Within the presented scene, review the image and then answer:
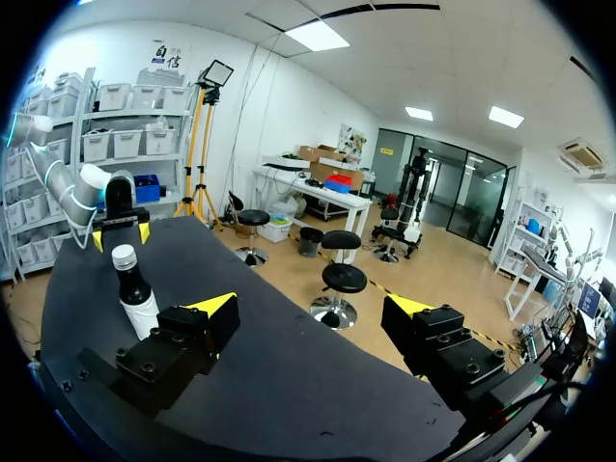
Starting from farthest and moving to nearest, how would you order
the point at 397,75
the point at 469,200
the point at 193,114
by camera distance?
the point at 469,200 → the point at 397,75 → the point at 193,114

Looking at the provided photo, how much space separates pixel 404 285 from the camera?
6.563ft

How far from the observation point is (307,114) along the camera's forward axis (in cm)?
304.2

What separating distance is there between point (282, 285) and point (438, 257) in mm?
2640

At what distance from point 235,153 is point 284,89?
4.130 feet

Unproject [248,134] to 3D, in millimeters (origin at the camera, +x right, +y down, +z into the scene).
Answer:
(-808, -1299, 2450)

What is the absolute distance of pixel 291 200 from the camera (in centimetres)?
305.4

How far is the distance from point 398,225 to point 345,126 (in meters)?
2.453

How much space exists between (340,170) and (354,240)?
6.132 ft

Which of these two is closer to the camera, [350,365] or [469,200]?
[350,365]

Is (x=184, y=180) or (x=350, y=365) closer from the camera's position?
(x=350, y=365)

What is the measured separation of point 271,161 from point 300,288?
5.168 ft

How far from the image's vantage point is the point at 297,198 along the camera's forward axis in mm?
3261

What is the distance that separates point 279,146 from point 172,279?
2869 mm

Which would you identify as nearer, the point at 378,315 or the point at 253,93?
the point at 378,315

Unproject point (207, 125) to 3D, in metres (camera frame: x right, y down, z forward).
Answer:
(-1.019, -1.049, 1.664)

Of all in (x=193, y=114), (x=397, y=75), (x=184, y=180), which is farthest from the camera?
(x=397, y=75)

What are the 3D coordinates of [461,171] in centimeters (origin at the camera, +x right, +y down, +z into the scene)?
(383.5, -149.5, 388.9)

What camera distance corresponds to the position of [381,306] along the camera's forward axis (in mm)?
1638

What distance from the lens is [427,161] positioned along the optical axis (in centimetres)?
246.1

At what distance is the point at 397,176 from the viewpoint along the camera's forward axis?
5.125 m

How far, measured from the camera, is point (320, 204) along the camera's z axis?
339.6cm

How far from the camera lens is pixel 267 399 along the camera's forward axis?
9.17 inches
